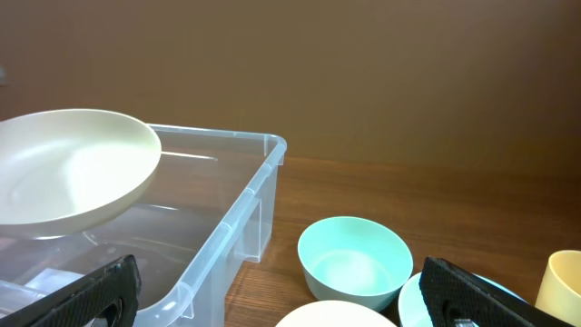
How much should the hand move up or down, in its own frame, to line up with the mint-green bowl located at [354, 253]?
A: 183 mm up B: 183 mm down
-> B: 183 mm down
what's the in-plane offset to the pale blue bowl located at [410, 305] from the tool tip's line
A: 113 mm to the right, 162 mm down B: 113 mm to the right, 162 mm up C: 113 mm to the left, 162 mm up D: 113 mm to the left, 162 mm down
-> A: 113 mm to the right, 162 mm down
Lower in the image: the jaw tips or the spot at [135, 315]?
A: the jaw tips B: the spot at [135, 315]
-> B: the spot at [135, 315]
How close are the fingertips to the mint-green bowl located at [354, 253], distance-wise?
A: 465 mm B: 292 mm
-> B: 292 mm
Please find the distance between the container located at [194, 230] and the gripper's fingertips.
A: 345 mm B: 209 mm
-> A: 345 mm
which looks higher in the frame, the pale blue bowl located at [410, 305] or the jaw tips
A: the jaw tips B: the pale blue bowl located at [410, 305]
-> A: the jaw tips
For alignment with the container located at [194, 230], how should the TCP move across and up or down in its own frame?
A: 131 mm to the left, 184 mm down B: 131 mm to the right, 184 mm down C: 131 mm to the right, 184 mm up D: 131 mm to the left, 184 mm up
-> A: 131 mm to the left, 184 mm down
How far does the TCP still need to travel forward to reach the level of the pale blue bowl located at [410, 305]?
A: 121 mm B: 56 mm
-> A: 121 mm
